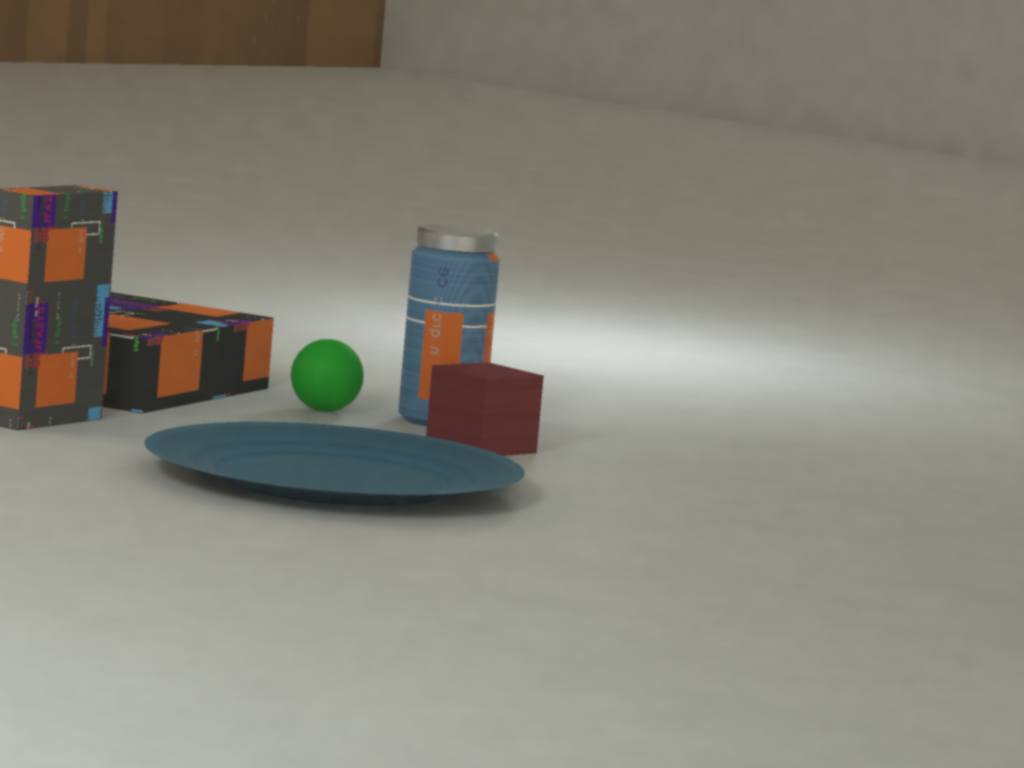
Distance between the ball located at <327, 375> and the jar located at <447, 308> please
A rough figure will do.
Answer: 0.1 m
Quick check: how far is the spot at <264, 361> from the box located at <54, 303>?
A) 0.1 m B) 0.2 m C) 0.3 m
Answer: C)
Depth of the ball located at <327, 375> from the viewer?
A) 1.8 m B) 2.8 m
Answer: B)
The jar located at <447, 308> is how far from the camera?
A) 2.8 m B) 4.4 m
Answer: A)
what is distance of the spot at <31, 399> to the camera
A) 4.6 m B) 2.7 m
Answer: B)
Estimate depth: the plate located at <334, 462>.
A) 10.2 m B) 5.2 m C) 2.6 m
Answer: C)
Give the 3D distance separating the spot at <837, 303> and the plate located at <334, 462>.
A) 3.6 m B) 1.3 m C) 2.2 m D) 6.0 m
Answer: B)
